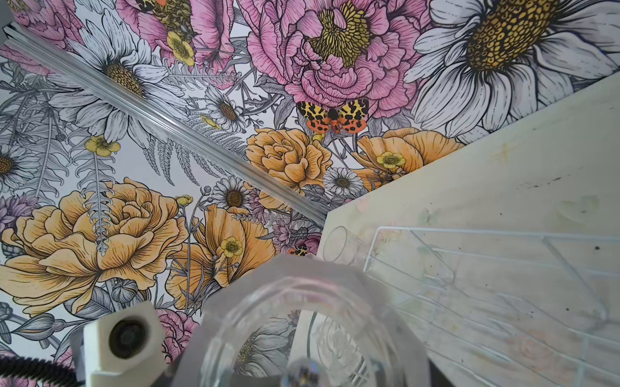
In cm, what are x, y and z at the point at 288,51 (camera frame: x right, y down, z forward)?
(-4.0, -24.1, 45.8)

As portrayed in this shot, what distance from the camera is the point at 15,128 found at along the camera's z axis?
540 millimetres

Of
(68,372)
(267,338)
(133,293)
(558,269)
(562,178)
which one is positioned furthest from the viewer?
(133,293)

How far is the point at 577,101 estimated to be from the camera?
14.00 inches

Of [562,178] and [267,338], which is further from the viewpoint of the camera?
[562,178]

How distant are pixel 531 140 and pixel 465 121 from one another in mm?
108

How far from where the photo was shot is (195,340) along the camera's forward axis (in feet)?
0.216

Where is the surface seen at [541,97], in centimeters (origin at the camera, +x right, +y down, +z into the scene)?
(35.5, -13.8, 39.9)

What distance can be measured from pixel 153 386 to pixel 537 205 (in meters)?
0.434

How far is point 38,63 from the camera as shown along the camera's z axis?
0.603 metres

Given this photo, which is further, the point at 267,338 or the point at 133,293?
the point at 133,293

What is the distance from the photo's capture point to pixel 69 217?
0.539 metres

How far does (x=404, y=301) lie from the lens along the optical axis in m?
0.425

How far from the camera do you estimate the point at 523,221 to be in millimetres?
336

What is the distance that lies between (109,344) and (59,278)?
57.6 cm

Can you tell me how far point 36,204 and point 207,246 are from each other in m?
0.375

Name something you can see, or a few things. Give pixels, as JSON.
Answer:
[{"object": "clear tumbler", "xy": [309, 336]}]

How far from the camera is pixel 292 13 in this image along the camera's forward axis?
40.6cm
